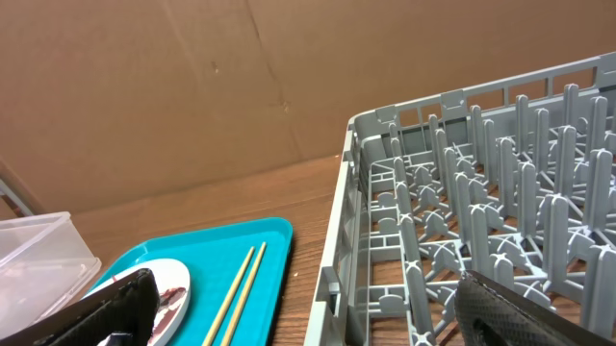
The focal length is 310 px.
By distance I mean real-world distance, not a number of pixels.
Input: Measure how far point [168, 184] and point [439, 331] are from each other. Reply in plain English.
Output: Point [168, 184] and point [439, 331] sit about 65 cm from each other.
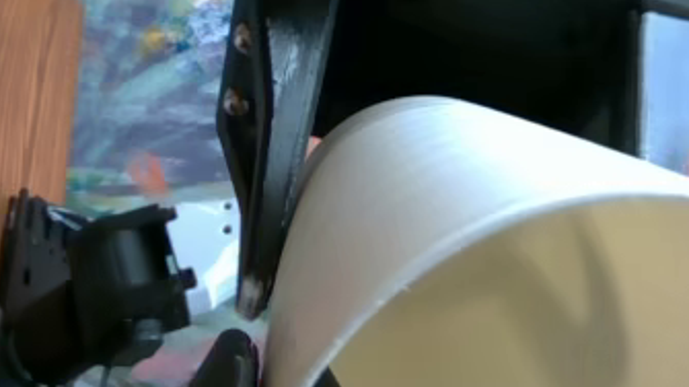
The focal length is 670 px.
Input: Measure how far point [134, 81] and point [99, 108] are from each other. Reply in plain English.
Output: Point [134, 81] and point [99, 108] sit about 8 cm from each other.
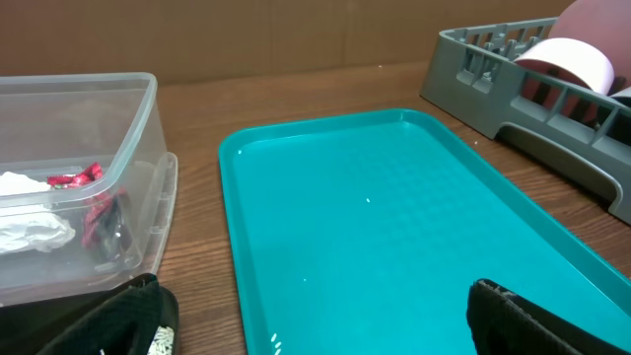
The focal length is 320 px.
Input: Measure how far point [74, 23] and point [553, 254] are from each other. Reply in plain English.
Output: Point [74, 23] and point [553, 254] sit about 67 cm from each other.
